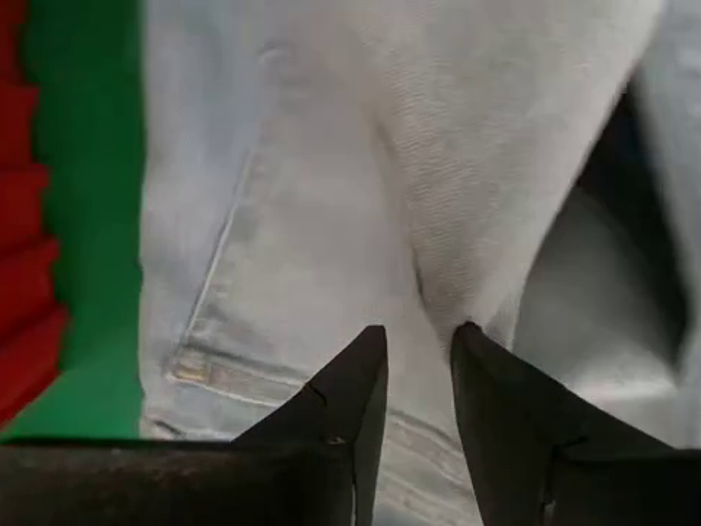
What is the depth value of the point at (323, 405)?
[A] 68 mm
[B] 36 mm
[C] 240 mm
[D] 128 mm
[A]
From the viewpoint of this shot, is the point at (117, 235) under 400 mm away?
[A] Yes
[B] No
[A]
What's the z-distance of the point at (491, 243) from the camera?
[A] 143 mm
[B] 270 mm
[A]
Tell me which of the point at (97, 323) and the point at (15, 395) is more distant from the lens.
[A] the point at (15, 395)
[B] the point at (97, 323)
[B]
